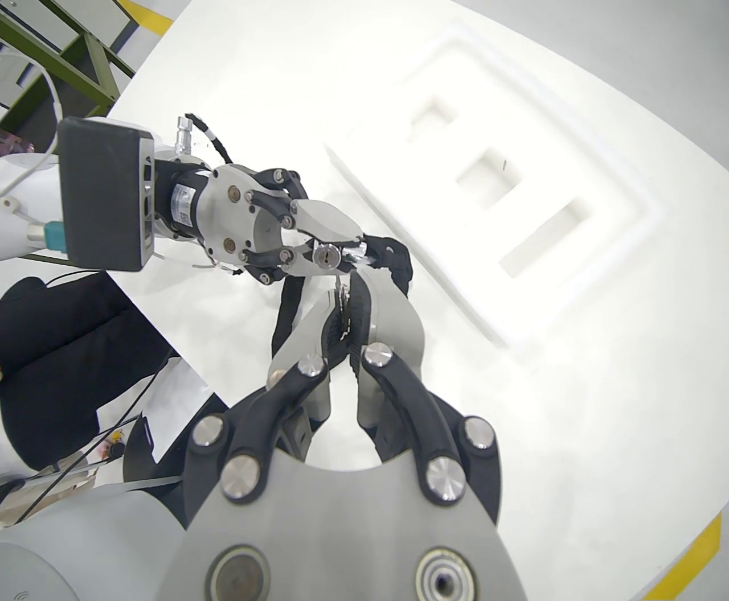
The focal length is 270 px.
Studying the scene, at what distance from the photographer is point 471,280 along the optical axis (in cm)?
27.0

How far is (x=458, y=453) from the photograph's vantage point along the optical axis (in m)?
0.062

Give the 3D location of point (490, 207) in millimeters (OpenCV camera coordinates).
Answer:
(148, -92, 286)

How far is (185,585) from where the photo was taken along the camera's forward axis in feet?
0.152

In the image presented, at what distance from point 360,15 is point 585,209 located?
38.2 centimetres

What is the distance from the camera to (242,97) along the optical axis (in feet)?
1.234

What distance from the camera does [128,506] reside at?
0.331 meters

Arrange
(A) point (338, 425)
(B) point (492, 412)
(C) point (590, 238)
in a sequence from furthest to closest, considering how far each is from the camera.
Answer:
(A) point (338, 425) → (B) point (492, 412) → (C) point (590, 238)

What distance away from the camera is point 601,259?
0.799ft

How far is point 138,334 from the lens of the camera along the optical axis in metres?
0.579

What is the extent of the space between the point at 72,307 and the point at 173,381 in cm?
26.6

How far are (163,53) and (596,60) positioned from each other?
1317mm

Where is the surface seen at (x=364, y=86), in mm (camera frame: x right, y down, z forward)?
(16, -268, 341)

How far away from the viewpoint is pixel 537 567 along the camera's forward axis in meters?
0.274

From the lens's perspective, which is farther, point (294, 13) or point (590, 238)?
point (294, 13)

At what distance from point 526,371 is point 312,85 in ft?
1.469

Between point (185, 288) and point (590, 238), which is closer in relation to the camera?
point (590, 238)

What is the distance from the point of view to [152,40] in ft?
3.973

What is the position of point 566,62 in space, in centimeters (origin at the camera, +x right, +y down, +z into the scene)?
(25.7, -27.5, 28.9)

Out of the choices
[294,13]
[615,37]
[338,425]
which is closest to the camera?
[338,425]

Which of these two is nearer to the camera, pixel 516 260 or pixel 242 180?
pixel 242 180

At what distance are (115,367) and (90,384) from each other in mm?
57

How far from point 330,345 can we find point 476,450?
6.1 cm
